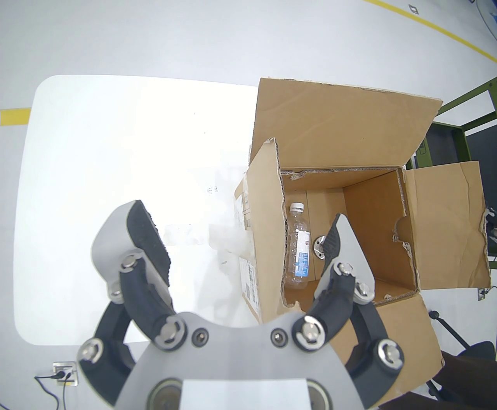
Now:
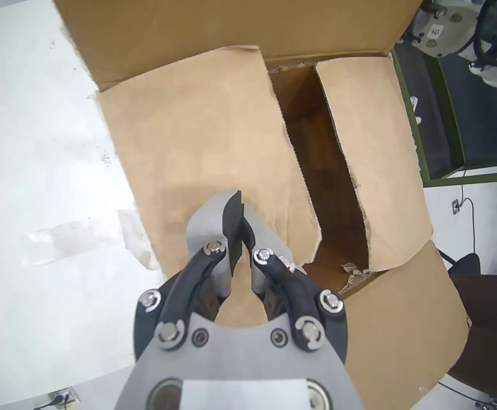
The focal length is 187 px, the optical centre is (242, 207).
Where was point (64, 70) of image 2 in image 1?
[199, 133]
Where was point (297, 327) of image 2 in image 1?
on the gripper
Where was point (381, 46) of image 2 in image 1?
[398, 164]
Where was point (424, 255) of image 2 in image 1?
[411, 302]
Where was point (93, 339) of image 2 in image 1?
hidden
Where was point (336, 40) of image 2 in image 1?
[368, 160]
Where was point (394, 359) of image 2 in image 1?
hidden
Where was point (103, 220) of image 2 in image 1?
[198, 227]
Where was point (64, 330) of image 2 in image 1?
hidden
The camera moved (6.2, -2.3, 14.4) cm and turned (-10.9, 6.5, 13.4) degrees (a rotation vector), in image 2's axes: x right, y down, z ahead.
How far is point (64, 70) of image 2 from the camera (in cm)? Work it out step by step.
Match in image 1: (199, 133)
Lens distortion: too large to triangulate
Depth by eye ≈ 24.2 cm
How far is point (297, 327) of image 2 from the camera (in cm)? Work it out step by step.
Match in image 1: it moves with the camera, so can't triangulate
Depth by eye ≈ 6.0 cm
